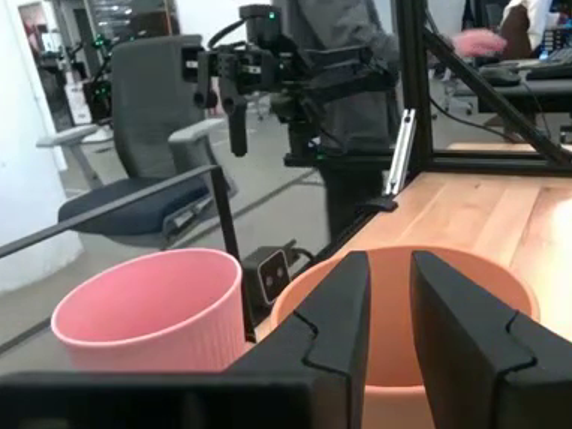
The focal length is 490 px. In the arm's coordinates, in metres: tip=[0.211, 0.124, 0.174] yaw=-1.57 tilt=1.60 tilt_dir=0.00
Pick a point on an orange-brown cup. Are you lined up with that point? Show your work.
Orange-brown cup: pixel (393, 321)
Spot straight below the gripper: (408, 390)
Gap right in the picture ~ -0.001 m
Gap up in the picture ~ 0.073 m
Picture right, in the arm's axes = (cos(yaw), sin(yaw)) = (cos(-1.57), sin(-1.57)) = (0.001, -1.000)
Picture up, in the arm's axes = (-sin(yaw), cos(yaw)) = (1.000, 0.001)
Move = gap right * picture right + gap up * picture up = -0.001 * (0.001, -1.000) + 0.073 * (1.000, 0.001) = (0.073, 0.001) m
New position = tip + move = (0.211, 0.124) + (0.073, 0.001) = (0.284, 0.125) m
Length of the move = sqrt(0.073**2 + 0.001**2) = 0.073 m
Lined up (within 0.02 m)? 0.073 >= 0.02, so no
